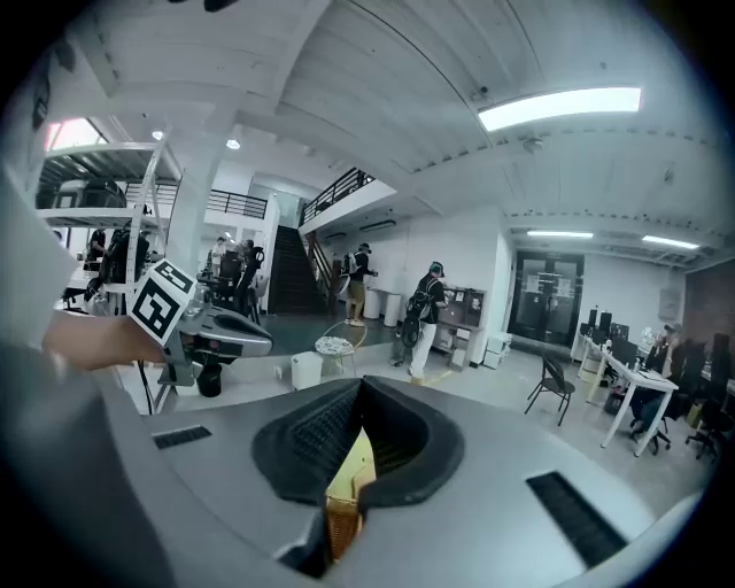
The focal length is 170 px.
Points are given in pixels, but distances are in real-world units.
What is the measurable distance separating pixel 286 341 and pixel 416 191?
2.874 m

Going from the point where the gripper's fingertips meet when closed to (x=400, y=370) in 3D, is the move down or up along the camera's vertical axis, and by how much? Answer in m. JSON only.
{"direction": "down", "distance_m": 1.083}

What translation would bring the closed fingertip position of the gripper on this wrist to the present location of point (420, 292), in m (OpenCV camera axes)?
(0.780, -0.038, 2.261)

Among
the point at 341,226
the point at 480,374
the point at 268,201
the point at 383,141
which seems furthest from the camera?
the point at 268,201

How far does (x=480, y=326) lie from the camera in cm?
248.9

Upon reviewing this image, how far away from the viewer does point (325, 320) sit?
3.344m

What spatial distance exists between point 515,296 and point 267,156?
9373 mm

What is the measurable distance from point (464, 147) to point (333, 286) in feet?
11.680

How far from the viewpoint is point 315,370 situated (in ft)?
5.068

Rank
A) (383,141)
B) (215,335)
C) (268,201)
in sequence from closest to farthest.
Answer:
(215,335) < (383,141) < (268,201)

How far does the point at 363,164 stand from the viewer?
1894 mm

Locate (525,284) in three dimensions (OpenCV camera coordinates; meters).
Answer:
(4.215, -0.183, 3.630)

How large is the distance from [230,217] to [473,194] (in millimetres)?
7301

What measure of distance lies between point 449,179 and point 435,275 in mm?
1440

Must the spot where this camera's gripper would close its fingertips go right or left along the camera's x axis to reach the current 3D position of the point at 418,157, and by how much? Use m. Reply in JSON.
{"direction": "right", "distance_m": 0.698}

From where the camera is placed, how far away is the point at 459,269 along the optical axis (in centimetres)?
289.4

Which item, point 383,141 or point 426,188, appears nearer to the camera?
point 383,141

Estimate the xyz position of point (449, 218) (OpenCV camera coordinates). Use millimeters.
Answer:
(1649, -1425, 3077)

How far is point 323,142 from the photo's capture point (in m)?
1.525

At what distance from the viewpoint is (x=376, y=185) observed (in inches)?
112.54

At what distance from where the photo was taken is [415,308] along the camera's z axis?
2382 millimetres

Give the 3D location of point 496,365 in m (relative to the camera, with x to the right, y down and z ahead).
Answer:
(2.244, 1.281, 2.428)

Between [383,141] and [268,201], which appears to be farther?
[268,201]

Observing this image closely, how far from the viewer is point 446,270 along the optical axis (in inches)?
122.21

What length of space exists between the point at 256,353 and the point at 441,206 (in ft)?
11.974

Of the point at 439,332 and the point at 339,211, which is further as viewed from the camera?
the point at 339,211

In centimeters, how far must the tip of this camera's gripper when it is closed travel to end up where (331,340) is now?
188.0
